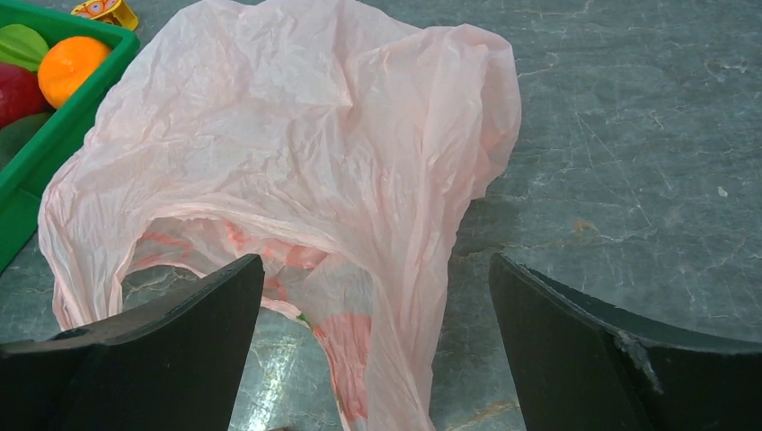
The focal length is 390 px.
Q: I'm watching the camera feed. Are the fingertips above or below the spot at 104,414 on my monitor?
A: above
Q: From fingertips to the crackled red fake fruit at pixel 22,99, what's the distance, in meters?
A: 0.441
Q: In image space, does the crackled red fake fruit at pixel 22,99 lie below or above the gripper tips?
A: above
